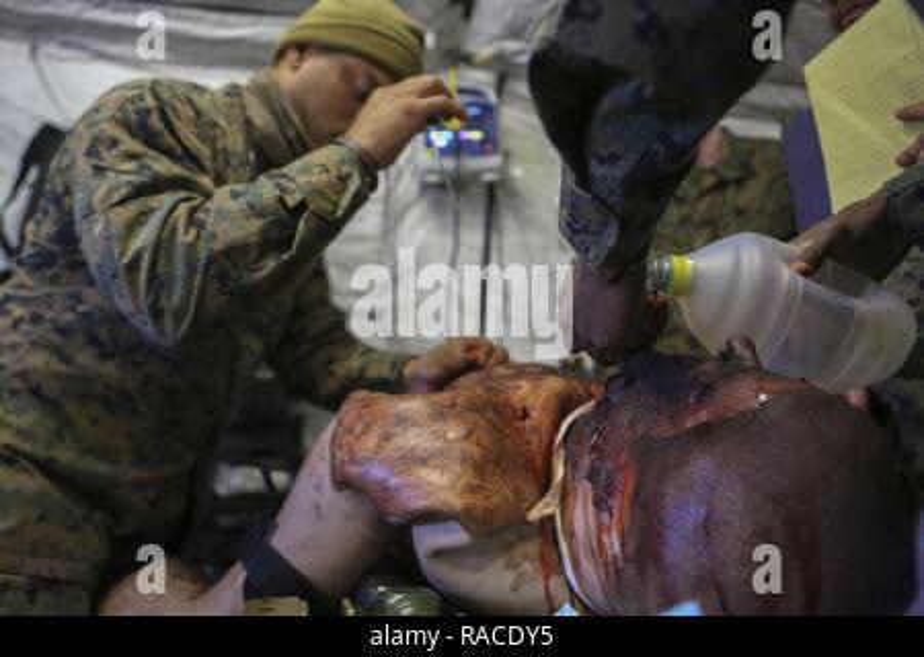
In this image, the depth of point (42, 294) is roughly 1.6m.
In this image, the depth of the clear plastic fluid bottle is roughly 1.1m.
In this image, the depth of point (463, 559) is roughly 1.2m.
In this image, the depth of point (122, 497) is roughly 1.6m.
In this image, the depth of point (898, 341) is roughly 1.2m.
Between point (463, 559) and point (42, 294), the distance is 0.7m.
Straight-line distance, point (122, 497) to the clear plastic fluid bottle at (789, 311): 0.9m.
